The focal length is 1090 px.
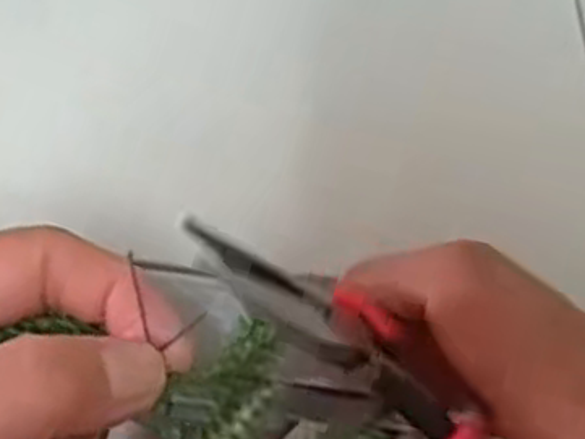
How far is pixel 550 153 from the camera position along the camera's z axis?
1.137ft

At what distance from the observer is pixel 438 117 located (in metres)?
0.347

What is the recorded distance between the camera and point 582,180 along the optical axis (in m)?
0.345

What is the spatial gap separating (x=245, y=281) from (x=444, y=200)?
0.131 meters

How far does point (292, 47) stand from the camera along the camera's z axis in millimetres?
345

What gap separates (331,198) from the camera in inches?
13.27

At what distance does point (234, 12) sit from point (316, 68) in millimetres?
32

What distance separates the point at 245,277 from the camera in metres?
0.224

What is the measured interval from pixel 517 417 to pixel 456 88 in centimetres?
13.6

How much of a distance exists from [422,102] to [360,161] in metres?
0.028

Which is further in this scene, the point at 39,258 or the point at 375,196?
the point at 375,196

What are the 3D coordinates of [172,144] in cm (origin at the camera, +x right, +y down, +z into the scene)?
(-3.7, -2.3, 33.4)

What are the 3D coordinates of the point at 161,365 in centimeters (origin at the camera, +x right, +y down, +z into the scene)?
(-2.7, 3.0, 22.7)

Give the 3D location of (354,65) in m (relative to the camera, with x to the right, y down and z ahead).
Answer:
(0.019, -0.049, 0.347)

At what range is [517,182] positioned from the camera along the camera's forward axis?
344 millimetres

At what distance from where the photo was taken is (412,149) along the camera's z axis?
1.127ft

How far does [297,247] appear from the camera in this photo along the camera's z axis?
331 millimetres

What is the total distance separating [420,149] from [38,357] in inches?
6.56
